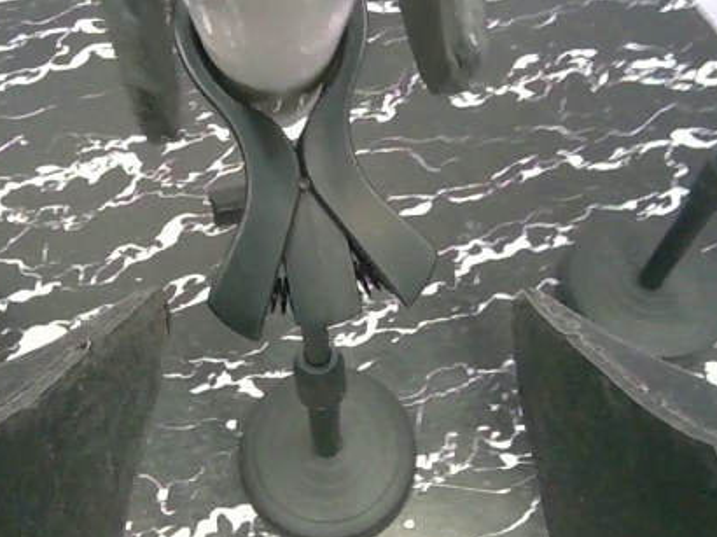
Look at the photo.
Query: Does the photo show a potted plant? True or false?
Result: false
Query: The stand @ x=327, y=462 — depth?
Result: 42.6 cm
